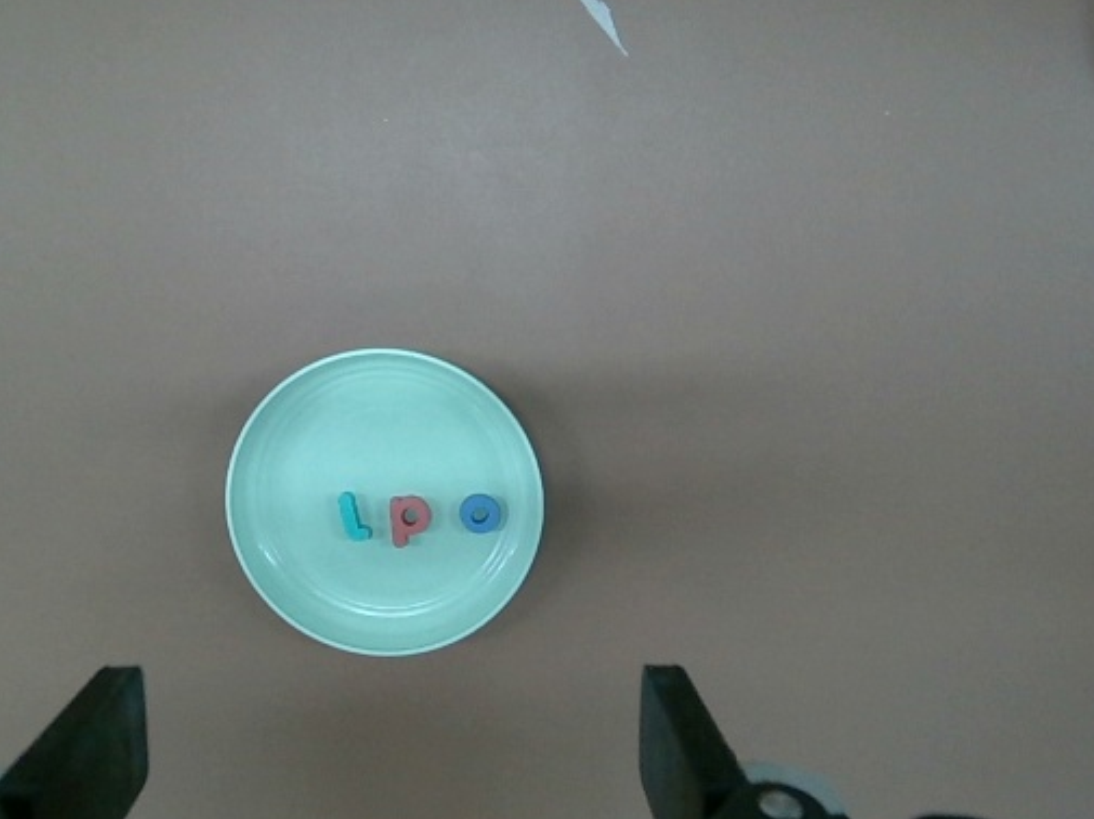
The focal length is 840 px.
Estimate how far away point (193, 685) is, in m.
0.569
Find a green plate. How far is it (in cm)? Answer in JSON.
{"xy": [371, 423], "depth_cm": 53.4}
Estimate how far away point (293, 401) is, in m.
0.525
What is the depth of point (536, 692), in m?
0.560
